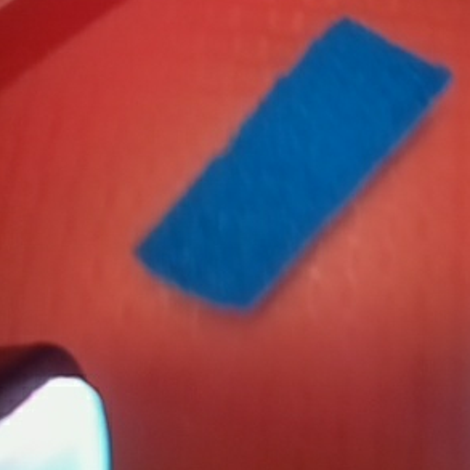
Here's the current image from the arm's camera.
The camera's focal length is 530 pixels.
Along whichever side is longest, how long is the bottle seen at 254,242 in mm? I don't see the bottle anywhere in the frame.
